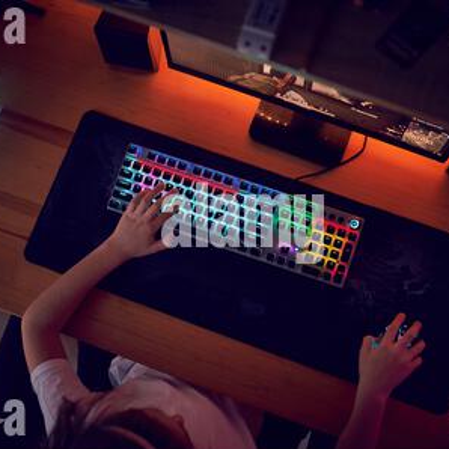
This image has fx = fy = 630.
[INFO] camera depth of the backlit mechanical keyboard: 1179 mm
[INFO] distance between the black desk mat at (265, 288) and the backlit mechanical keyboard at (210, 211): 177 mm
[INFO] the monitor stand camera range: 1213 mm
